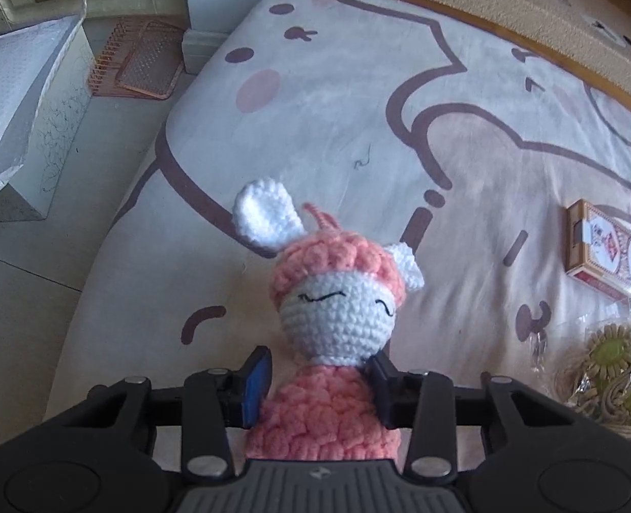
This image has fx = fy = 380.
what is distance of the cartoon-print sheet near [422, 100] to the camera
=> 0.266 m
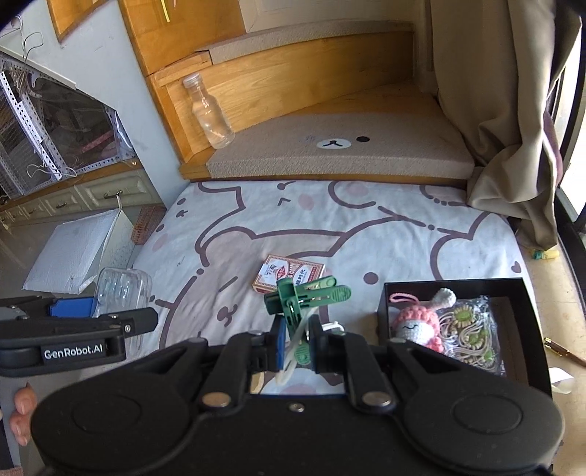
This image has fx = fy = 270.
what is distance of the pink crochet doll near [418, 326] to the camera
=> 0.268 m
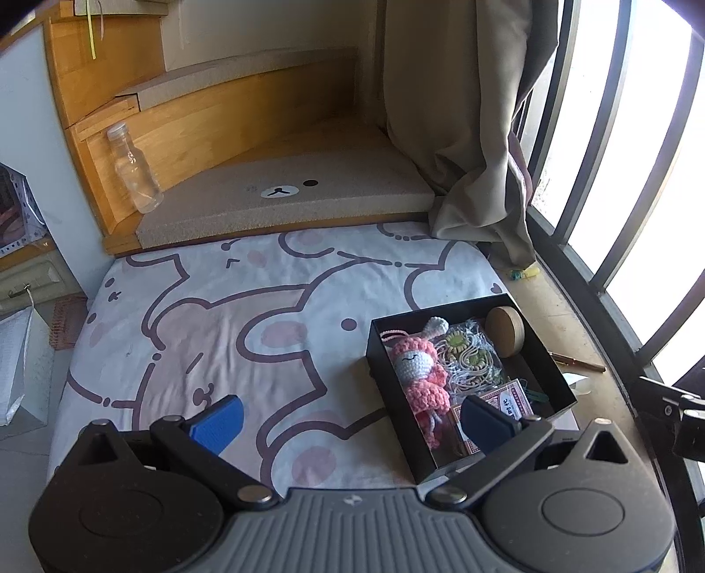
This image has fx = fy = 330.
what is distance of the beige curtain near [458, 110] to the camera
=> 0.481 m
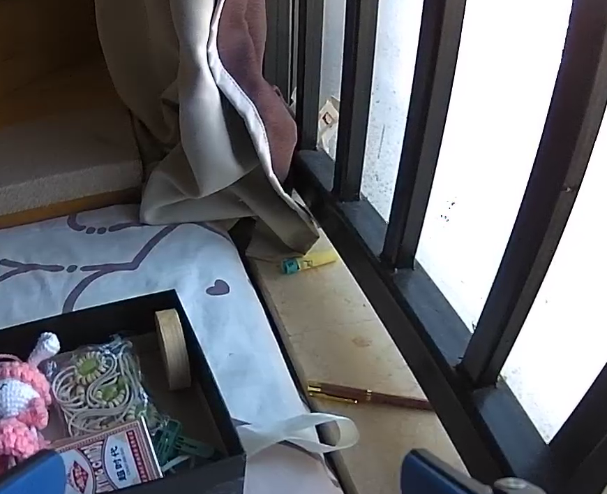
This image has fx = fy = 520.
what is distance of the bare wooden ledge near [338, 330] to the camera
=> 0.577 m
